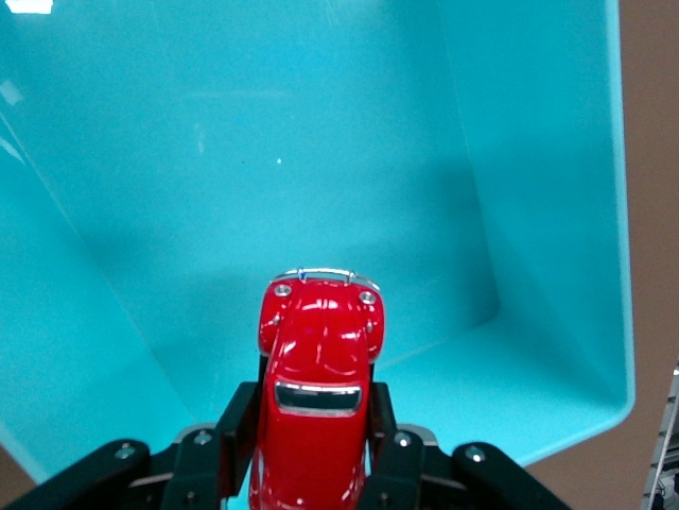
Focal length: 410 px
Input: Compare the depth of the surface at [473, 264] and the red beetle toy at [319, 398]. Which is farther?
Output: The surface at [473, 264] is further.
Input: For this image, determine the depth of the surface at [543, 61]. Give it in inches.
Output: That's 6.6 inches.
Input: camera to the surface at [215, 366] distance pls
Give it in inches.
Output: Roughly 9.4 inches.
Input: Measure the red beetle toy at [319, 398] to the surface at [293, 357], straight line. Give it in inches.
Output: Best guess: 0.6 inches.
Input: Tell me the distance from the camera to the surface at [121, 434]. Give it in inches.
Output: Somewhere near 7.4 inches.
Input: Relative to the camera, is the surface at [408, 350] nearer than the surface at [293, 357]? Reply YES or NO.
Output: NO
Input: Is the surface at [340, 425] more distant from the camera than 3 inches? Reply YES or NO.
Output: YES
